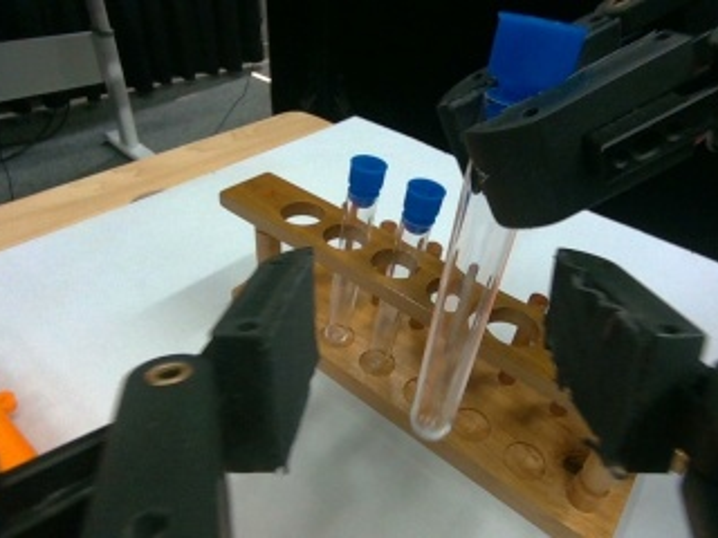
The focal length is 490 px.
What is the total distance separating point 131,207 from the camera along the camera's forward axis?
401 mm

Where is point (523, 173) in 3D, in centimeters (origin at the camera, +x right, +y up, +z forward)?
(3.1, 1.8, 8.9)

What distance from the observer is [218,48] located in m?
2.360

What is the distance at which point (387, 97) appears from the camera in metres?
1.312

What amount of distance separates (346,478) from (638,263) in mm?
294

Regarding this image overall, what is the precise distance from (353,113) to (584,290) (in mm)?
1469

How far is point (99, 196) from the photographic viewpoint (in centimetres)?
44.5

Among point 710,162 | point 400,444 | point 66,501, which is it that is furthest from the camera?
point 710,162

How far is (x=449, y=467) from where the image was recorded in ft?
0.786

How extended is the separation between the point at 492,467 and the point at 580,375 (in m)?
0.156

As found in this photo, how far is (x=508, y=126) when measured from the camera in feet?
0.282

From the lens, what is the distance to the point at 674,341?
0.068 metres

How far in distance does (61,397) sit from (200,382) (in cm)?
23.8

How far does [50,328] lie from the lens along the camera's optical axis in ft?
0.971

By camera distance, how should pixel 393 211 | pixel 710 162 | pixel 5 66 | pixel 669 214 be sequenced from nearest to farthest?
1. pixel 393 211
2. pixel 710 162
3. pixel 669 214
4. pixel 5 66

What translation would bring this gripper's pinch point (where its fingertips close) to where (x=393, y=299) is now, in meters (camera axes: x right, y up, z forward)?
(-0.001, -0.005, 0.099)

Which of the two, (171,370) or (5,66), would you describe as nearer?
(171,370)

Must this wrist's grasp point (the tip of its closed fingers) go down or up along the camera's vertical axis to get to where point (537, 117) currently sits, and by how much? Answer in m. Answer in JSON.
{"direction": "up", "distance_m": 0.034}

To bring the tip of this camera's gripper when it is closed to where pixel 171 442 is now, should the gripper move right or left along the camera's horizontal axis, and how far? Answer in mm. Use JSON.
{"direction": "left", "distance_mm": 38}

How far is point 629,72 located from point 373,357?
21.0 cm

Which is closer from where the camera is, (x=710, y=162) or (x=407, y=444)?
(x=407, y=444)

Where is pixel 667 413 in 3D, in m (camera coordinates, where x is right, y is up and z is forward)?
(0.048, -0.023, 0.073)

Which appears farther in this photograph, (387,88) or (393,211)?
(387,88)

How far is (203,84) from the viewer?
92.47 inches

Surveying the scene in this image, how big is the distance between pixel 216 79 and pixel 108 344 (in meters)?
2.398

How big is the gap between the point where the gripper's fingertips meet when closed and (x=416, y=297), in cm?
9.6

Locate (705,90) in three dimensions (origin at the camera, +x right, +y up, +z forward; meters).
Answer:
(0.061, 0.031, 0.082)
